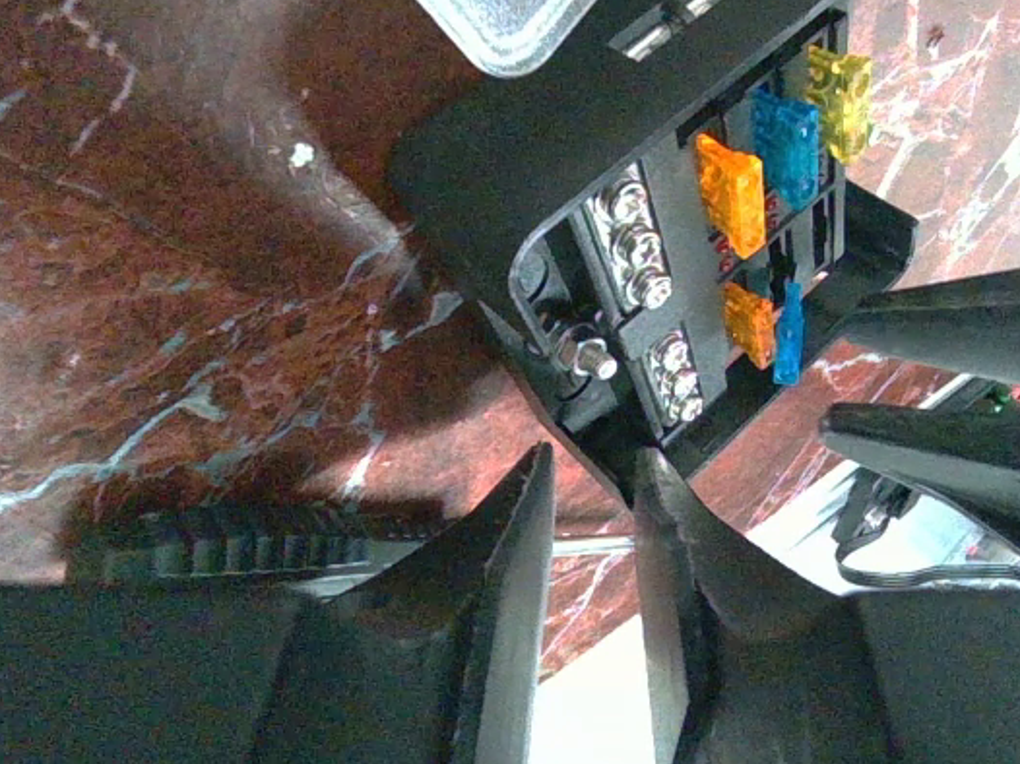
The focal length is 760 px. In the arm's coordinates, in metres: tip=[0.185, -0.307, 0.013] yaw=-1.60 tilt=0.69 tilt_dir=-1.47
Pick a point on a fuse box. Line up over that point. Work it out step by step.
Fuse box: pixel (642, 206)
Where the gripper would land: (562, 453)
Offset right in the image ≈ 0.010 m
Offset up in the image ≈ 0.058 m
Image right, in the arm's axes = (cos(yaw), sin(yaw)) = (cos(-1.60), sin(-1.60)) = (-0.029, -1.000)
Image up, in the arm's axes = (-sin(yaw), cos(yaw)) = (1.000, -0.029)
Move = offset right × image right + offset up × image up = 0.010 × (-0.029, -1.000) + 0.058 × (1.000, -0.029) = (0.058, -0.012) m
Goal = tip + move = (0.185, -0.307) + (0.058, -0.012) = (0.243, -0.319) m
Distance to move = √(0.058² + (-0.012)²) = 0.059 m
Lined up to begin with (within 0.02 m)? 0.059 ≥ 0.02, so no
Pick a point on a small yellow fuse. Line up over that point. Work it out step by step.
Small yellow fuse: pixel (733, 177)
Where the gripper would land: (562, 453)
Offset right in the image ≈ 0.023 m
Offset up in the image ≈ 0.060 m
Image right, in the arm's axes = (cos(yaw), sin(yaw)) = (cos(-1.60), sin(-1.60)) = (-0.029, -1.000)
Image up, in the arm's axes = (-sin(yaw), cos(yaw)) = (1.000, -0.029)
Move = offset right × image right + offset up × image up = 0.023 × (-0.029, -1.000) + 0.060 × (1.000, -0.029) = (0.059, -0.025) m
Goal = tip + move = (0.185, -0.307) + (0.059, -0.025) = (0.244, -0.332) m
Distance to move = √(0.059² + (-0.025)²) = 0.064 m
Lined up to begin with (within 0.02 m)? 0.064 ≥ 0.02, so no
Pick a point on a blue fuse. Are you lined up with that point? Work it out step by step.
Blue fuse: pixel (784, 123)
Where the gripper would land: (562, 453)
Offset right in the image ≈ 0.035 m
Offset up in the image ≈ 0.064 m
Image right, in the arm's axes = (cos(yaw), sin(yaw)) = (cos(-1.60), sin(-1.60)) = (-0.029, -1.000)
Image up, in the arm's axes = (-sin(yaw), cos(yaw)) = (1.000, -0.029)
Move = offset right × image right + offset up × image up = 0.035 × (-0.029, -1.000) + 0.064 × (1.000, -0.029) = (0.063, -0.037) m
Goal = tip + move = (0.185, -0.307) + (0.063, -0.037) = (0.248, -0.344) m
Distance to move = √(0.063² + (-0.037)²) = 0.073 m
Lined up (within 0.02 m)? 0.073 ≥ 0.02, so no
